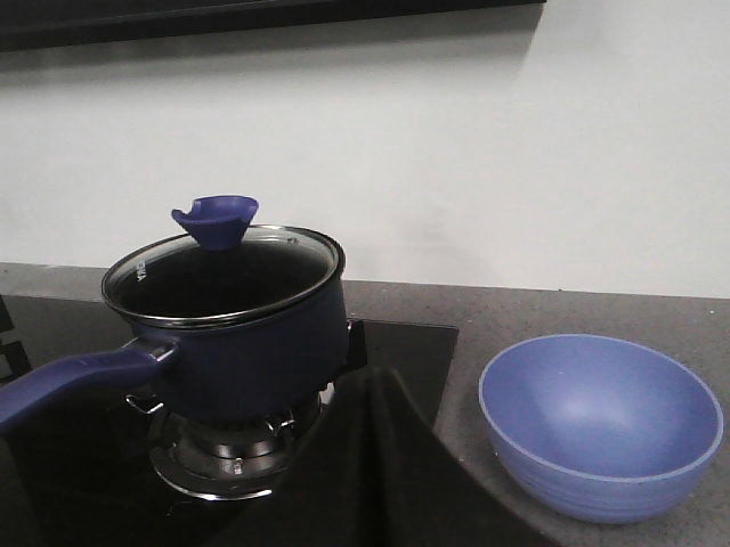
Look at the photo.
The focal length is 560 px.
Which would the camera see as farther away: the spot at pixel <340, 107> or the spot at pixel <82, 530>? Use a full sentence.
Answer: Of the spot at pixel <340, 107> and the spot at pixel <82, 530>, the one sitting further away is the spot at pixel <340, 107>.
Which would the camera see as farther away: the spot at pixel <79, 432> or the spot at pixel <156, 319>? Use a full sentence.
Answer: Of the spot at pixel <79, 432> and the spot at pixel <156, 319>, the one sitting further away is the spot at pixel <79, 432>.
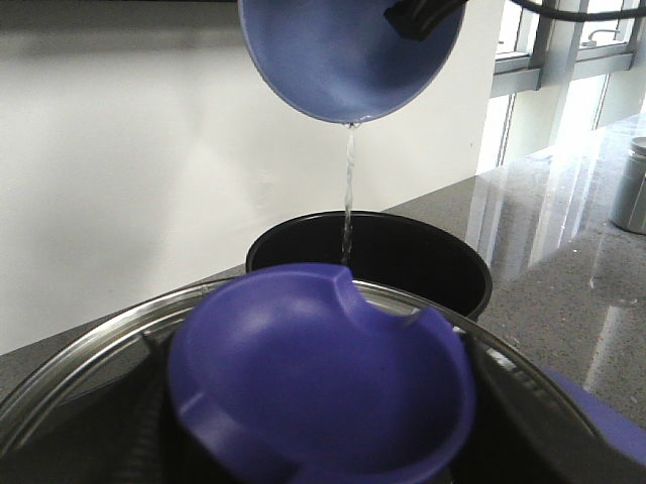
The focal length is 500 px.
Which would the camera see as farther away: the spot at pixel <207, 328> or the spot at pixel <94, 23>? Use a full sentence.
Answer: Of the spot at pixel <207, 328> and the spot at pixel <94, 23>, the one sitting further away is the spot at pixel <94, 23>.
Which would the camera see as farther away: the spot at pixel <24, 359> or the spot at pixel <363, 338>? Use a full sentence.
Answer: Of the spot at pixel <24, 359> and the spot at pixel <363, 338>, the one sitting further away is the spot at pixel <24, 359>.
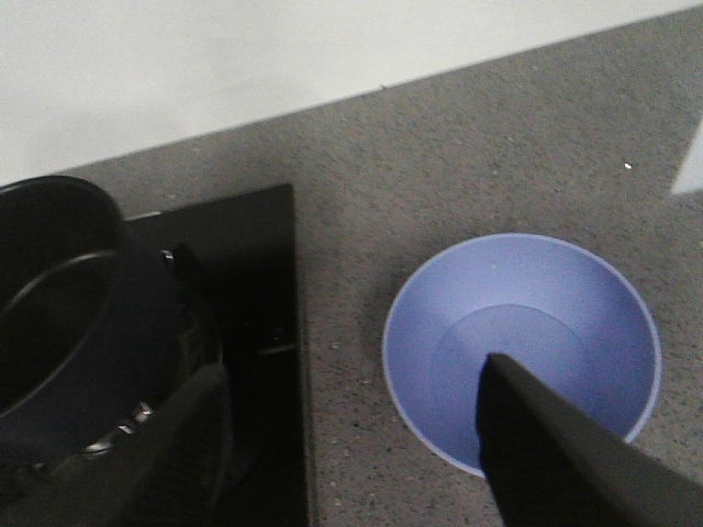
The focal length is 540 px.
Which would the camera see as farther away: the spot at pixel <86, 432> or the spot at pixel <379, 265>? Use a full sentence.
Answer: Of the spot at pixel <86, 432> and the spot at pixel <379, 265>, the one sitting further away is the spot at pixel <379, 265>.
